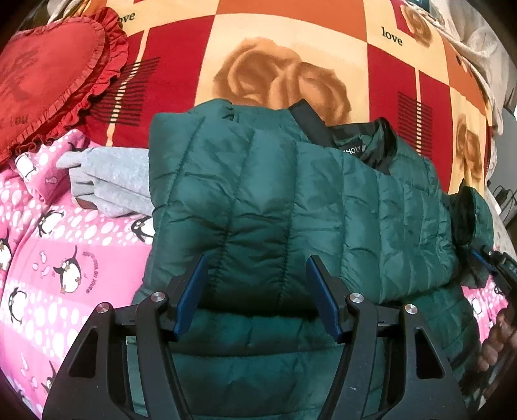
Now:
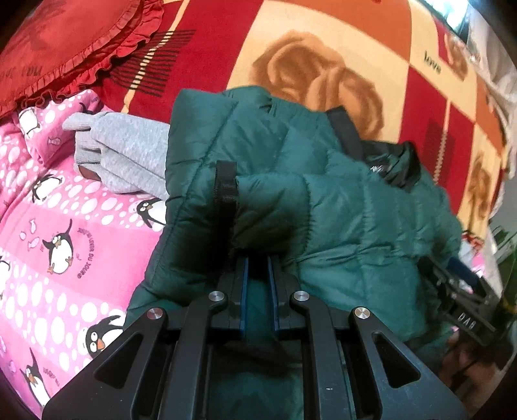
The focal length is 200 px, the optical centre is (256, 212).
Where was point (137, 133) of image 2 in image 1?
[121, 163]
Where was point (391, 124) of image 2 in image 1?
[358, 106]
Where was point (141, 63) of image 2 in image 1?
[116, 97]
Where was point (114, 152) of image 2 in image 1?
[104, 182]
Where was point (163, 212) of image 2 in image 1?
[152, 224]
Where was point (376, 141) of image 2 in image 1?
[346, 124]
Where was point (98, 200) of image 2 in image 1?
[97, 226]
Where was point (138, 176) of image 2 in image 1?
[127, 200]
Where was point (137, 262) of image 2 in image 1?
[135, 272]
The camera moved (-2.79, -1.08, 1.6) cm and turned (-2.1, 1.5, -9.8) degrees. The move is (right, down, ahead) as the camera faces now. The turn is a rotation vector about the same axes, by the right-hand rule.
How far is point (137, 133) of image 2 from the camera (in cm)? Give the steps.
In image 1: (121, 163)
Lens distortion: too large to triangulate
Estimated depth ~ 16.4 cm
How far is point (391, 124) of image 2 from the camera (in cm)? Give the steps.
In image 1: (358, 106)
Lens distortion: too large to triangulate
Estimated depth ~ 23.8 cm
